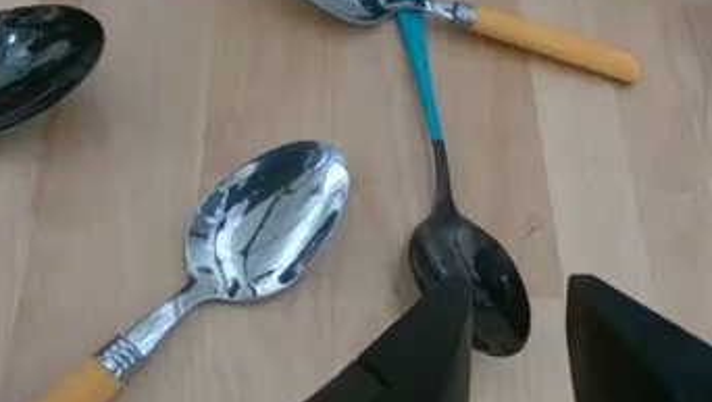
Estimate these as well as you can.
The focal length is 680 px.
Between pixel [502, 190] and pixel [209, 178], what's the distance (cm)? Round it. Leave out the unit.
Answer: 12
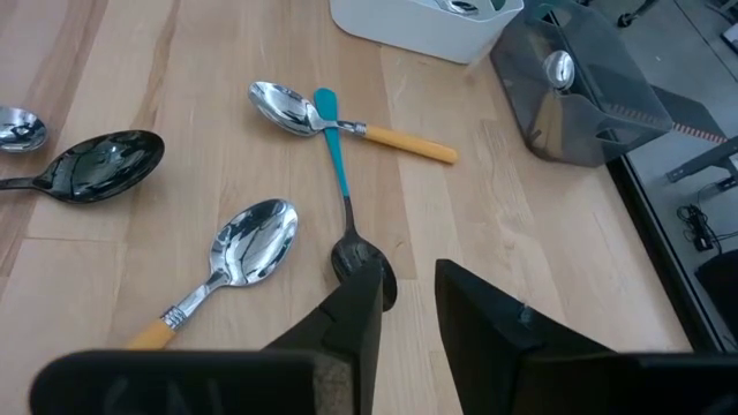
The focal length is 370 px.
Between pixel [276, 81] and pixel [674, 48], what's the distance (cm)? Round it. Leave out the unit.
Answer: 448
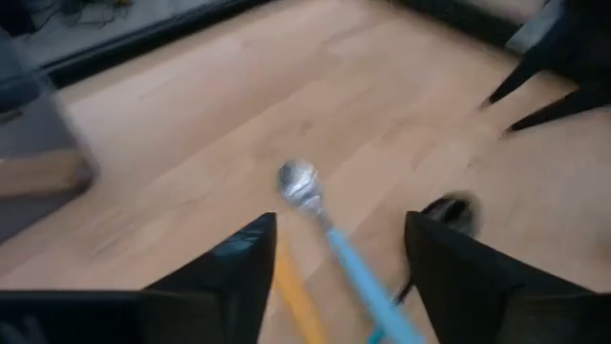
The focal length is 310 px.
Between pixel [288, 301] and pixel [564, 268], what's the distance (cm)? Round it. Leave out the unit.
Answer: 20
